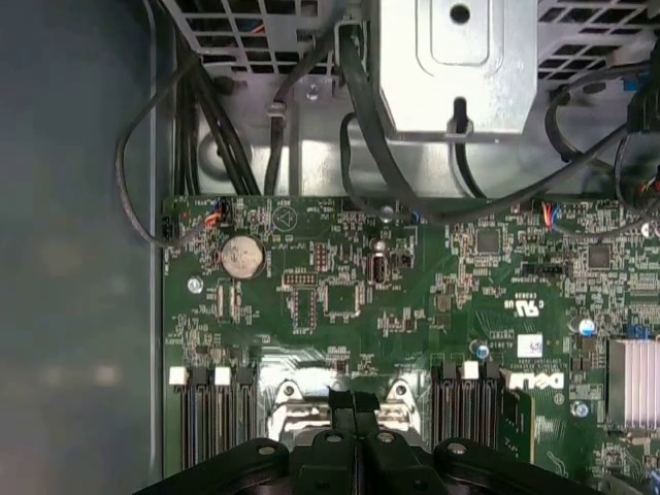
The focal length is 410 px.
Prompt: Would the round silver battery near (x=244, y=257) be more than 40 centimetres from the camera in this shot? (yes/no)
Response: No.

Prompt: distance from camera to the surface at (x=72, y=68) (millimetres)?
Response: 133

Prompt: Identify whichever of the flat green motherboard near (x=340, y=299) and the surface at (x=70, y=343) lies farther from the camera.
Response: flat green motherboard near (x=340, y=299)

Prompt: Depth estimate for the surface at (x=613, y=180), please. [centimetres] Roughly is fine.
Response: 22

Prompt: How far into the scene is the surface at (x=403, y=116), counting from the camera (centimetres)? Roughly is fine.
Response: 12

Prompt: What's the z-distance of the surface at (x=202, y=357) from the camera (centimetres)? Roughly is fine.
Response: 20

